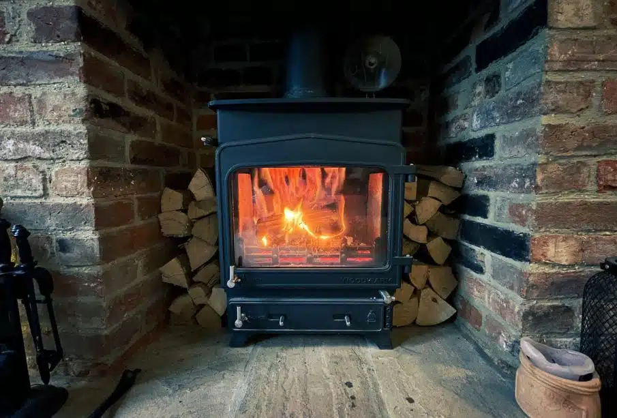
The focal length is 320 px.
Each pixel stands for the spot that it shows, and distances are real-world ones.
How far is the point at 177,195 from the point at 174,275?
0.30 meters

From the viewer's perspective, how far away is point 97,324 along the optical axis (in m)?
0.93

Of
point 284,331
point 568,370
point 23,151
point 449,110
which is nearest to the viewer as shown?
point 568,370

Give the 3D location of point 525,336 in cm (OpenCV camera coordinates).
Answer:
(59, 34, 87)

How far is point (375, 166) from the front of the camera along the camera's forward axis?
3.30 ft

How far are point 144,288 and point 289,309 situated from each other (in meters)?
0.51

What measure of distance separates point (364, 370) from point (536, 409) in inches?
16.7

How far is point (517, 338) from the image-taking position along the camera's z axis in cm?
89

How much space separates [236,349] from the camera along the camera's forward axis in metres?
1.09

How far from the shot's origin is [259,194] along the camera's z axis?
108 centimetres

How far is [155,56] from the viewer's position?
47.2 inches

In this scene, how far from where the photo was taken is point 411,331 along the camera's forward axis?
121 centimetres

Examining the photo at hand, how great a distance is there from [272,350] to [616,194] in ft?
3.50

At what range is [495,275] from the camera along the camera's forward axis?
0.99 metres

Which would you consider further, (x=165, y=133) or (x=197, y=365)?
(x=165, y=133)

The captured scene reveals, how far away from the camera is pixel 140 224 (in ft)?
3.57

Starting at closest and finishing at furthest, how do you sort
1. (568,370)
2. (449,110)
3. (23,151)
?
(568,370) < (23,151) < (449,110)

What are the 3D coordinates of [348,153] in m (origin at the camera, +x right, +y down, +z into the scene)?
(0.12, -0.17, 1.00)

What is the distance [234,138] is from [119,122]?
351mm

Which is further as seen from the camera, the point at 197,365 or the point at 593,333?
the point at 197,365

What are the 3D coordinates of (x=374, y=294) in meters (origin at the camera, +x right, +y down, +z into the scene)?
(0.22, 0.29, 1.08)

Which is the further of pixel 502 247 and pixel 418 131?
pixel 418 131

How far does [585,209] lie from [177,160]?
4.48ft
